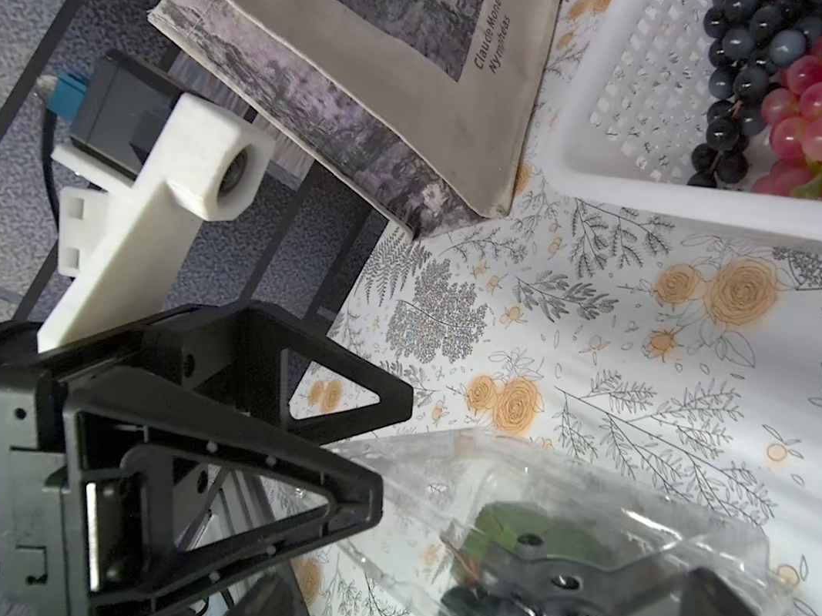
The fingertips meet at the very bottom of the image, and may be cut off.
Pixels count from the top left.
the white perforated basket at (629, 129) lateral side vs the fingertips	Right.
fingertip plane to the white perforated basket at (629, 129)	27 cm.
